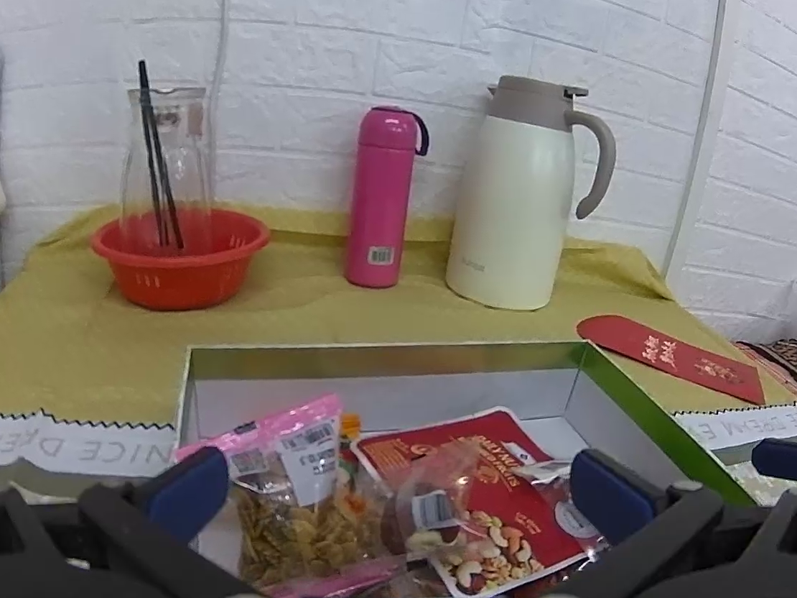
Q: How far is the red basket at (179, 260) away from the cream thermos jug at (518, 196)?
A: About 35.0 centimetres.
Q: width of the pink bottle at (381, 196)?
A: It measures about 6.2 centimetres.
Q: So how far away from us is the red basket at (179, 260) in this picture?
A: 43.2 centimetres or so.
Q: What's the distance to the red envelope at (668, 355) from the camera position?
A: 53.9 centimetres.
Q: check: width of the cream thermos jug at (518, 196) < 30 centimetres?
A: Yes.
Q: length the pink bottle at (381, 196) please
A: Maybe 20.1 centimetres.
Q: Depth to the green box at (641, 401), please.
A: About 32.4 centimetres.
